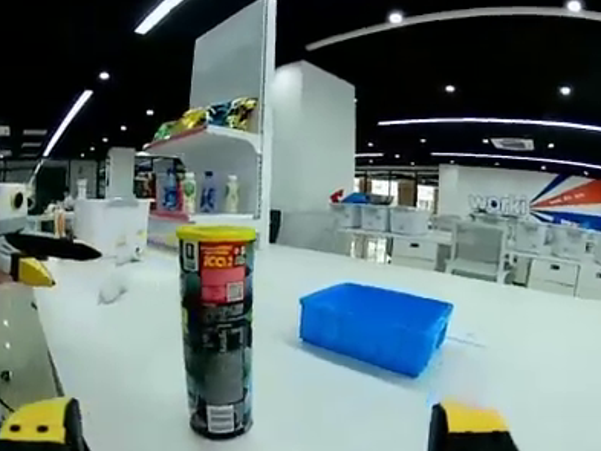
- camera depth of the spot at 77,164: 564.3 cm
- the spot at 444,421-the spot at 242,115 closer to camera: The spot at 444,421
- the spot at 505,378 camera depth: 37.8 cm
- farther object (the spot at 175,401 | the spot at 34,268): The spot at 175,401
